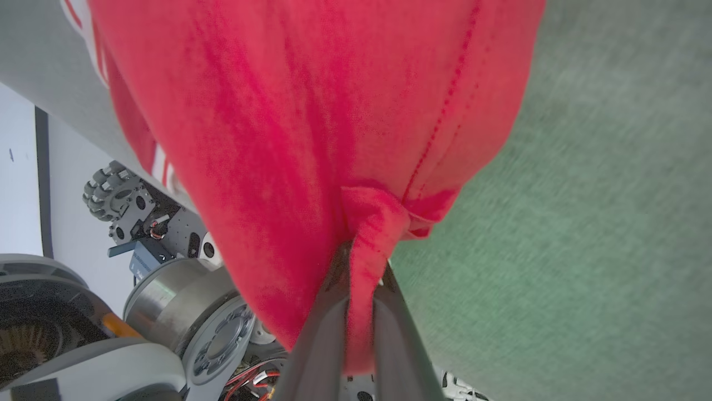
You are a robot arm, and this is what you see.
Question: Can you tell me which is farther away, the surface at (588, 362) or the surface at (575, 122)?
Answer: the surface at (588, 362)

Question: If you measured straight from the surface at (575, 122) to the surface at (495, 316) with a ruler, what would you get? Round it.
Answer: about 8 cm

Question: Compute the depth of the surface at (451, 53) in camera coordinates. Round it.
Answer: about 7 cm

Question: distance from camera to the surface at (495, 212)? Round it.
Answer: about 9 cm

